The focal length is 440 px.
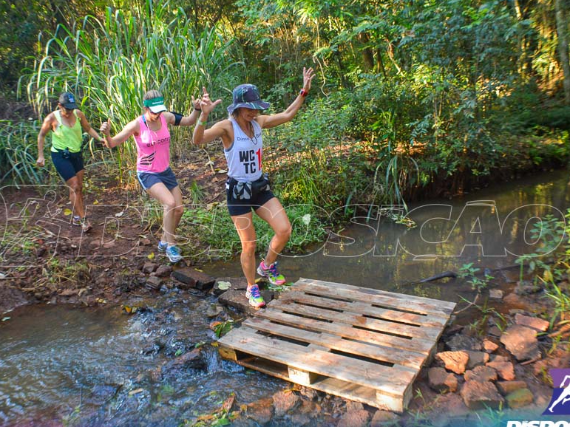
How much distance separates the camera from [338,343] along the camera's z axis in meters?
3.26

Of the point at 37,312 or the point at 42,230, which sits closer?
the point at 37,312

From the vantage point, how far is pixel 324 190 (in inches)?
266

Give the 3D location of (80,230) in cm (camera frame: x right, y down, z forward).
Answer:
(-278, 23, 592)

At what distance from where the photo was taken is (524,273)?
4685 millimetres

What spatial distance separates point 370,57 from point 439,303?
7.50 meters

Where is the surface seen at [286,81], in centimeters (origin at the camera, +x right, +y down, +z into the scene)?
(3, -284, 937)

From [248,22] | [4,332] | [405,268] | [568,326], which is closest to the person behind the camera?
[568,326]

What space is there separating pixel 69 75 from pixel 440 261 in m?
6.16

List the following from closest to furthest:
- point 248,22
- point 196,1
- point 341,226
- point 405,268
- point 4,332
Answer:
1. point 4,332
2. point 405,268
3. point 341,226
4. point 248,22
5. point 196,1

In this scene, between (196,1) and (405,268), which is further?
(196,1)

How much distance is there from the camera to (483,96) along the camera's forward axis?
7093 millimetres

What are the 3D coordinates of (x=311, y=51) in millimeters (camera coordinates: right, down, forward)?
(591, -3648, 9796)

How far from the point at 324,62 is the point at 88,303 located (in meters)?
7.24

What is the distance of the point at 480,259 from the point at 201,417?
3.74 meters

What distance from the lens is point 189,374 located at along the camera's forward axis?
333 cm

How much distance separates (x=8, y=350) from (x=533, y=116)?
10.4 metres

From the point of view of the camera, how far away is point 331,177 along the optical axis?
679 cm

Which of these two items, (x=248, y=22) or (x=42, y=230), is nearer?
(x=42, y=230)

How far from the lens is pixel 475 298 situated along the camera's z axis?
13.9ft

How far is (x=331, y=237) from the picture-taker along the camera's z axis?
629 cm

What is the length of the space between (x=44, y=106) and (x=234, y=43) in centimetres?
404

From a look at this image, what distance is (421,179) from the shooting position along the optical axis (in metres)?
7.22
